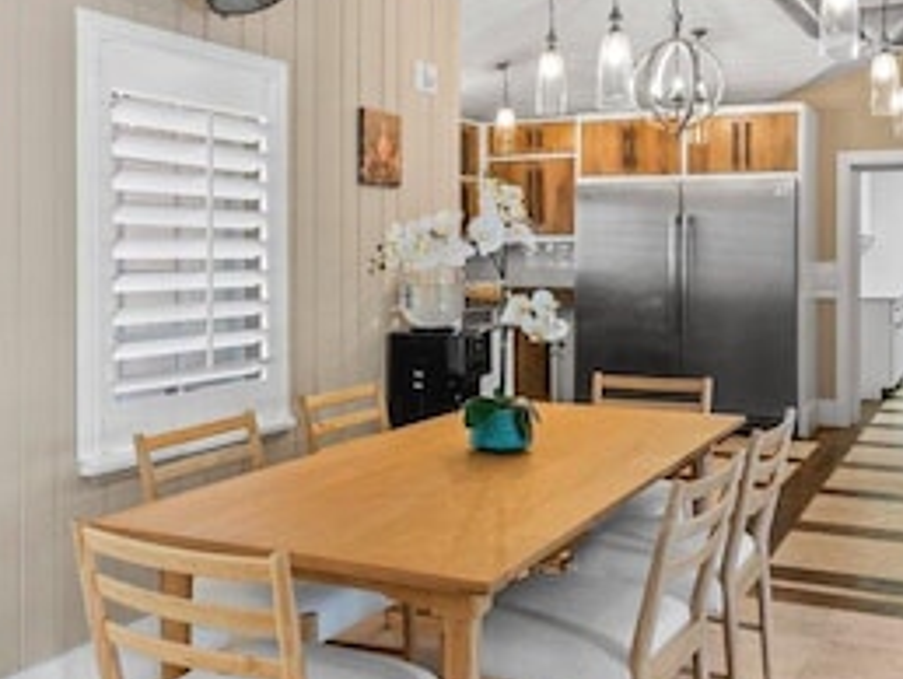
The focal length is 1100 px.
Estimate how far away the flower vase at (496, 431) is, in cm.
291.6
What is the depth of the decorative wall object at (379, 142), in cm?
426.6
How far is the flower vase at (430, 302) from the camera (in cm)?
437.5
